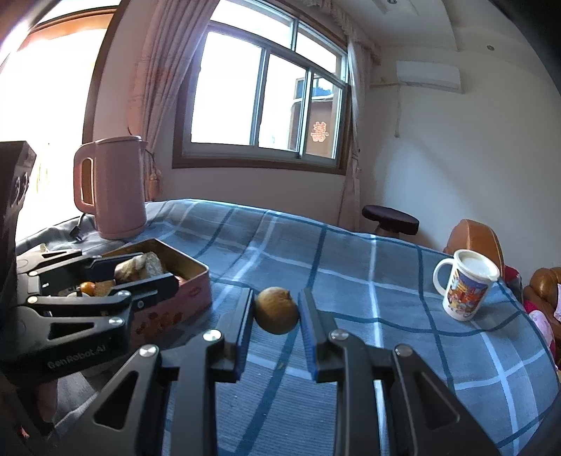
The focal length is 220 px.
the depth move for the round brown fruit at (275,310) to reach the tin at (182,298), relative to the camera, is farther
The photo shows the round brown fruit at (275,310), relative to the tin at (182,298), on the right.
